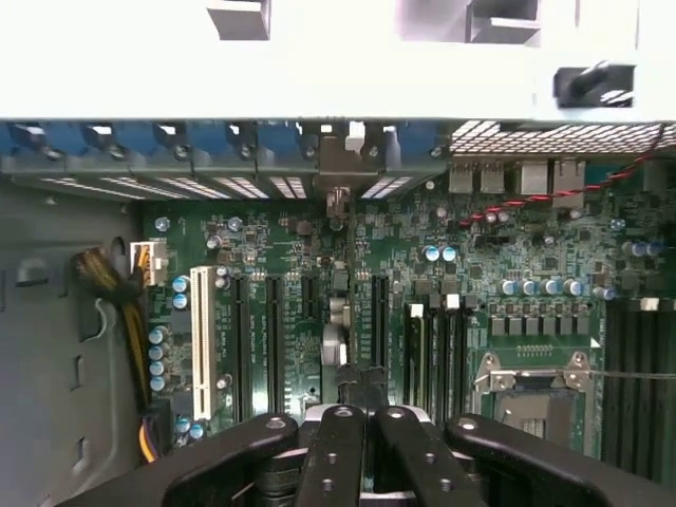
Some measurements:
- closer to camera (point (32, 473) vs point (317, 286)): Point (32, 473).
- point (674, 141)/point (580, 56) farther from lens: Point (674, 141).
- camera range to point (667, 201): 25.1 cm.
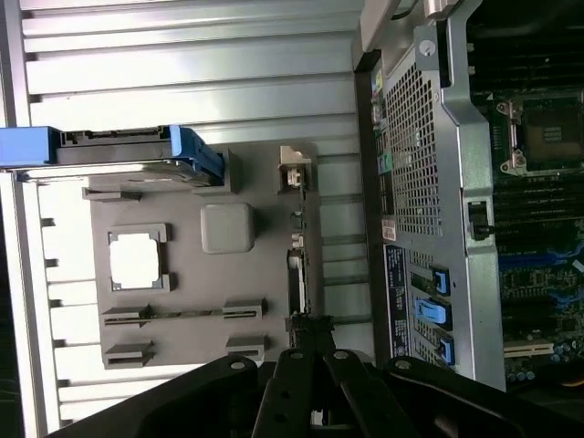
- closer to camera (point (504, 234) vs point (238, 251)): Point (238, 251).
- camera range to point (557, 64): 33.1 cm.
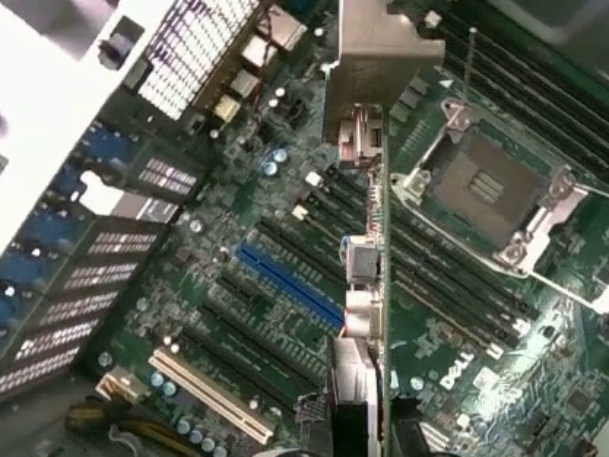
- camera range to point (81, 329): 32.5 cm.
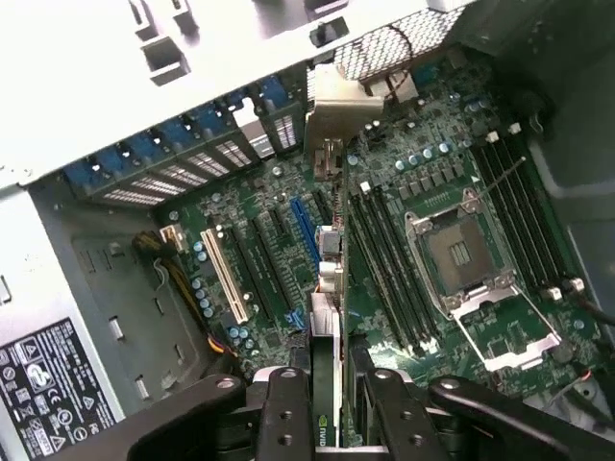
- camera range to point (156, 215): 33.8 cm.
